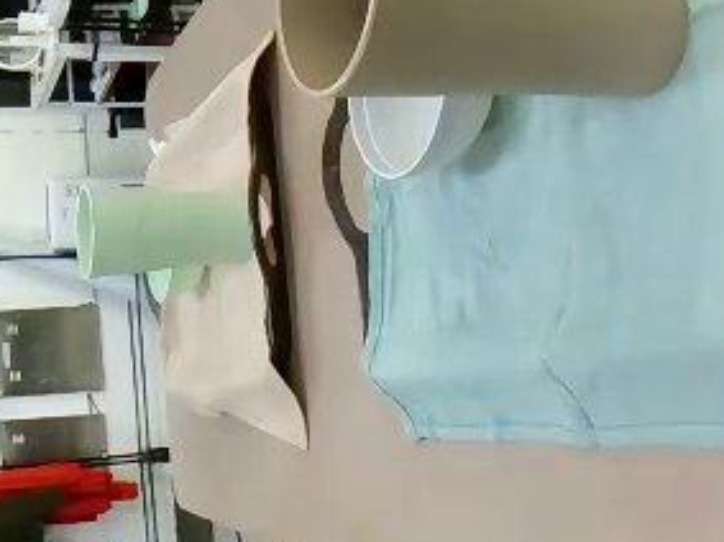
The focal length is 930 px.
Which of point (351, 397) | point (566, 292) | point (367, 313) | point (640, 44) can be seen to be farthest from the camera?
point (351, 397)

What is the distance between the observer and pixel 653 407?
1.378 ft

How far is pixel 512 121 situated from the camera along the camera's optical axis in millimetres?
500

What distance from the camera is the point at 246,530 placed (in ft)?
3.10

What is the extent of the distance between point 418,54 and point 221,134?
630 mm

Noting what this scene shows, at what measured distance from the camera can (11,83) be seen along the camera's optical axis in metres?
4.39

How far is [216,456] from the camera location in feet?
3.40

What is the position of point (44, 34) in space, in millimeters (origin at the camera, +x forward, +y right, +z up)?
(3153, -1125, 873)

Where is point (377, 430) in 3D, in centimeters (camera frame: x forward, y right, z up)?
(67.6, 1.2, -11.7)

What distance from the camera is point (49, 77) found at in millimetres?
3344

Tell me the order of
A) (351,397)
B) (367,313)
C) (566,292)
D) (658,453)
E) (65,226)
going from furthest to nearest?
1. (65,226)
2. (351,397)
3. (367,313)
4. (566,292)
5. (658,453)

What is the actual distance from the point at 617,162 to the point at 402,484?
307 mm

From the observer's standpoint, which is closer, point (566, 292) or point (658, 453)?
point (658, 453)

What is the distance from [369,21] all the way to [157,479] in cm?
436.2

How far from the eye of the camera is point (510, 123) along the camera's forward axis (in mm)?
503

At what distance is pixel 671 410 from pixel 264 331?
457mm

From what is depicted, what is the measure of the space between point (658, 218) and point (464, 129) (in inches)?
4.96

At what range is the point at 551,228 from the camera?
47.6 centimetres

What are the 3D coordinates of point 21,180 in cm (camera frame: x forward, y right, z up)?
(436.2, -166.8, 46.6)

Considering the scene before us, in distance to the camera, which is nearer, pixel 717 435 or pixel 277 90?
pixel 717 435

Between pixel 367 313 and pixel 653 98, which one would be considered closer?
pixel 653 98

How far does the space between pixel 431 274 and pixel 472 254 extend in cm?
4.5

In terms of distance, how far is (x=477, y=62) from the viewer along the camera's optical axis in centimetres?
33.6
